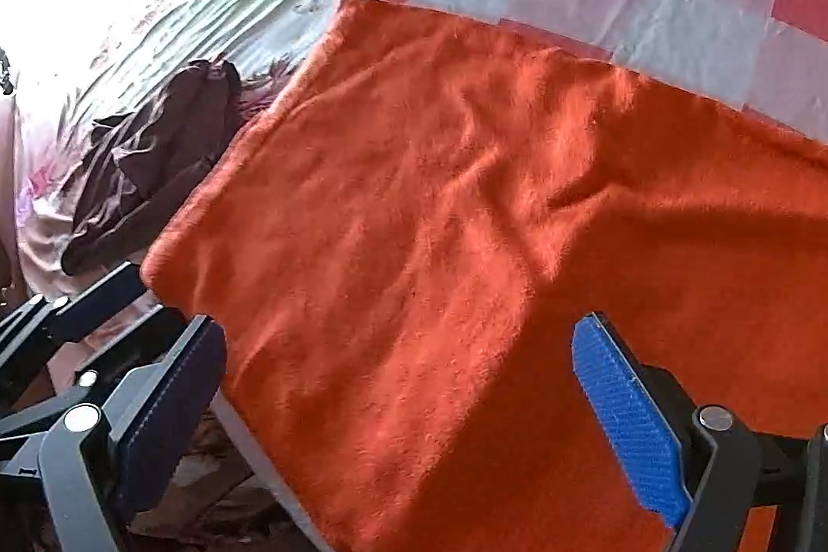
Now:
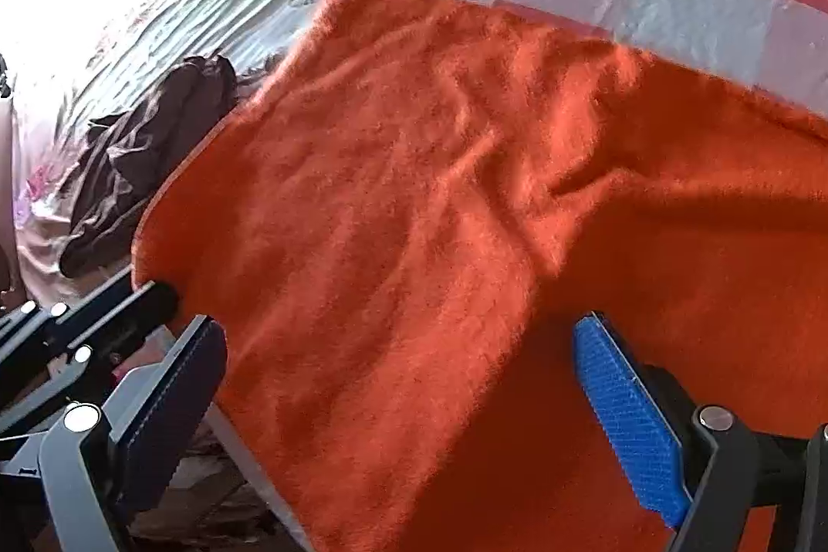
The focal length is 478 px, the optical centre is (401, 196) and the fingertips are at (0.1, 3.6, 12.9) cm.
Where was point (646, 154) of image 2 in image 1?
[639, 171]
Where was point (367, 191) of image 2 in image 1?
[377, 198]
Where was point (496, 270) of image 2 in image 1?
[497, 276]
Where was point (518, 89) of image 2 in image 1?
[521, 106]
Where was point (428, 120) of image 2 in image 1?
[436, 133]
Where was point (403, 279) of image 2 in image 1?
[409, 282]
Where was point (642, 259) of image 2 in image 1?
[636, 269]
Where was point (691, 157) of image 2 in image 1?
[680, 174]
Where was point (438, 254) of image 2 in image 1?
[443, 259]
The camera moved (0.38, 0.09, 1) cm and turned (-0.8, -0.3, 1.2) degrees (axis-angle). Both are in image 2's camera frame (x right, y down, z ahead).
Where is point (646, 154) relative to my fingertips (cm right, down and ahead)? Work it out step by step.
Same point in image 1: (639, 171)
Lens distortion: too large to triangulate
Depth by eye ~ 12.0 cm
Right of the camera ~ 6.8 cm
Down from the camera ~ -1.2 cm
Offset = (right, down, depth) - fingertips = (6.8, -1.2, 12.0) - (0.1, 3.6, 12.9) = (6.7, -4.8, -0.9) cm
Between the fingers? no
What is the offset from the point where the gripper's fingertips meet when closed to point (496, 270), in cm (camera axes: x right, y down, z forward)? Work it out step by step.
Same point in image 1: (497, 276)
Lens distortion: small
Without the rotation = (497, 276) rotated by (0.8, 0.3, -1.2) degrees = (501, 267)
Shift in x = 501 - 496 = 5 px, too small to triangulate
Depth by eye ~ 12.4 cm
Right of the camera = (x - centre x) * depth / focal length = (496 - 401) * 12.4 / 478 = 2.5 cm
Down from the camera = (y - centre y) * depth / focal length = (270 - 196) * 12.4 / 478 = 1.9 cm
Offset = (right, down, depth) - fingertips = (2.5, 1.9, 12.4) - (0.1, 3.6, 12.9) = (2.4, -1.7, -0.5) cm
Between the fingers? maybe
